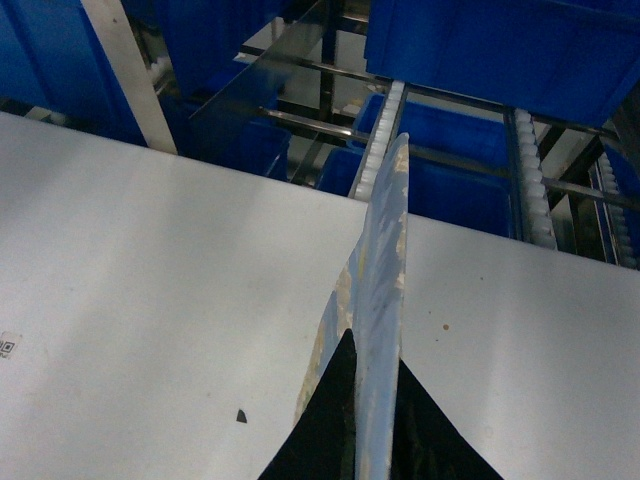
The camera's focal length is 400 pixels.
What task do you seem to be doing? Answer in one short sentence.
I seem to be holding a thin, flexible item over a pale work surface, perhaps to move or place it.
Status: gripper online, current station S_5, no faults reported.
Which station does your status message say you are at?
Station S_5.
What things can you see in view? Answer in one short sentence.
I can see a pale flat surface, a thin grey-blue flexible item held in black gripper fingers, blue bins and metal racks with rollers.
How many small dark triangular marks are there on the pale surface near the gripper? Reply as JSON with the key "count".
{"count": 1}
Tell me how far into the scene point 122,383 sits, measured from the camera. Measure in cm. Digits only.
31.0
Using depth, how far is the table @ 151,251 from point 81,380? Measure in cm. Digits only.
12.1
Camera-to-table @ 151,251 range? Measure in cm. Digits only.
37.0
